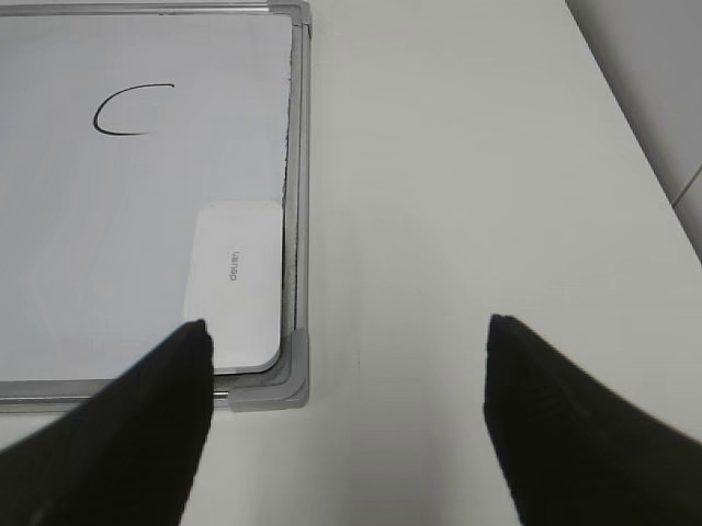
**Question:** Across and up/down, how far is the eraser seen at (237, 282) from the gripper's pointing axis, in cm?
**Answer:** Left by 7.0cm and down by 9.9cm

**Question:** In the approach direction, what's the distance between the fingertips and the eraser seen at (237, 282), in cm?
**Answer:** 21.8cm

